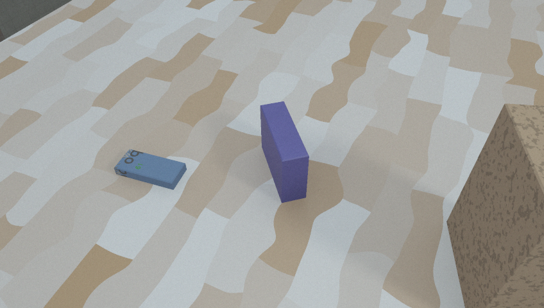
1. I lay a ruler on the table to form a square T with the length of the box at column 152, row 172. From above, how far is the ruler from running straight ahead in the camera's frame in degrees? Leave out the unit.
19
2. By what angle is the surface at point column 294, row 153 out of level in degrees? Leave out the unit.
0
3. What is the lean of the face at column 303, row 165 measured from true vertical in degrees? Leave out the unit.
0
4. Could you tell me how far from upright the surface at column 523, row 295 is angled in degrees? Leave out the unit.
0
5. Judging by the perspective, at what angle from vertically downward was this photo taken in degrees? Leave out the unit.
44
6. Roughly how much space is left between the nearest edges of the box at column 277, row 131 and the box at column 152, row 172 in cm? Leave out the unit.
6.4
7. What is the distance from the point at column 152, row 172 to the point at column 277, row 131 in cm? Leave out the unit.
10.4
